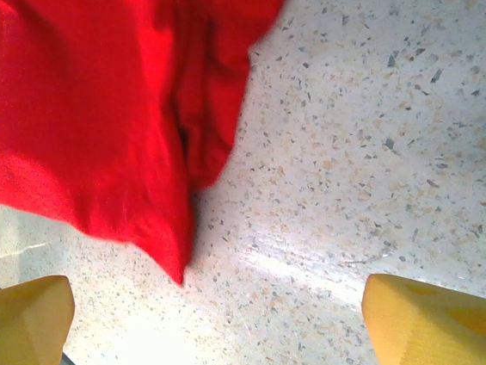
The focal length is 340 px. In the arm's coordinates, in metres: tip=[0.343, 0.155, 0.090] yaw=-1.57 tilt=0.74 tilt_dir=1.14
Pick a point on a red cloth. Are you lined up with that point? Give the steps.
Red cloth: at (91, 76)
Going straight down, the gripper lands at: (328, 219)
Gap right in the image ≈ -0.122 m
Gap up in the image ≈ 0.070 m
Image right, in the arm's axes = (cos(yaw), sin(yaw)) = (cos(-1.57), sin(-1.57)) = (0.001, -1.000)
Image up, in the arm's axes = (-sin(yaw), cos(yaw)) = (1.000, 0.001)
Move = gap right · image right + gap up · image up = -0.122 · (0.001, -1.000) + 0.070 · (1.000, 0.001) = (0.070, 0.122) m
New position = tip + move = (0.343, 0.155) + (0.070, 0.122) = (0.413, 0.277) m
Length of the move = √(0.070² + 0.122²) = 0.141 m
Lined up (within 0.02 m)? 0.141 ≥ 0.02, so no
